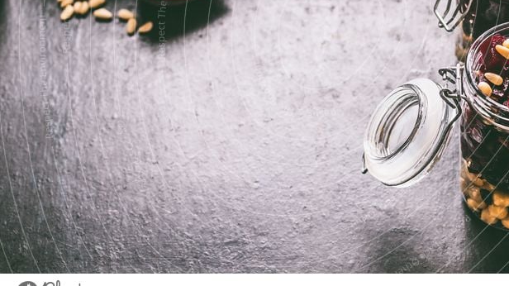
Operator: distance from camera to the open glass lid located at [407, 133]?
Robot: 82.4 cm
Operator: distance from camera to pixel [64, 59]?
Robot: 92.7 cm
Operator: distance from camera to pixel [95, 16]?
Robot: 94.2 cm
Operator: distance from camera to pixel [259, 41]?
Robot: 92.7 cm
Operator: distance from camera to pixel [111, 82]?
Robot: 91.7 cm
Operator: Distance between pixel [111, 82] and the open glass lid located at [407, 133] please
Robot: 24.0 cm
